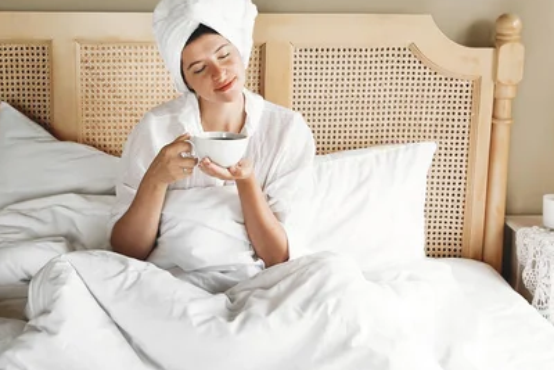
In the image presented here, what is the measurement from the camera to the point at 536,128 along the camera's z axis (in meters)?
2.46

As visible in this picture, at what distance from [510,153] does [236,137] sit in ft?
4.04

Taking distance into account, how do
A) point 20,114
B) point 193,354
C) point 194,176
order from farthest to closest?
point 20,114
point 194,176
point 193,354

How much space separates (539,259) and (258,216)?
2.90 feet

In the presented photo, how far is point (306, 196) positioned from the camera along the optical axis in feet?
6.01

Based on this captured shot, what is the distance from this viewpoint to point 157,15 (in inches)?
68.3

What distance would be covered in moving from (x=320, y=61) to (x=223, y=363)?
3.83 feet

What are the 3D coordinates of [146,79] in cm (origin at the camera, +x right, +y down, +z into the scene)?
(-38, -30, 227)

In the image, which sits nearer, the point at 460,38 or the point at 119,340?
the point at 119,340

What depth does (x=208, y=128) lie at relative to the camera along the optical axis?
1822 mm

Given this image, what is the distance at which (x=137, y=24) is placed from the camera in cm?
224

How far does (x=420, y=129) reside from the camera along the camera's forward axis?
235cm

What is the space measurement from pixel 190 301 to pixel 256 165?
0.47 metres

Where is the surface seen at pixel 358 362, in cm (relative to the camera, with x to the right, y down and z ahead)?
(14, 30, 135)

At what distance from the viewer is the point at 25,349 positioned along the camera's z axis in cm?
136

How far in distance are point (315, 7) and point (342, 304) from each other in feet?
3.86

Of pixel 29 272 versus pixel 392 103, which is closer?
pixel 29 272

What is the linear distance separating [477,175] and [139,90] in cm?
102

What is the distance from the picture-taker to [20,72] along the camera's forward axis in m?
2.26

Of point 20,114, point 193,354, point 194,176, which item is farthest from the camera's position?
point 20,114

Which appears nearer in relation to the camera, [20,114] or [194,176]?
[194,176]

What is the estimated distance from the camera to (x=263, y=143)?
1.84m

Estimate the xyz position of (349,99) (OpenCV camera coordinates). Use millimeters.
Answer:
(212, -250, 2318)
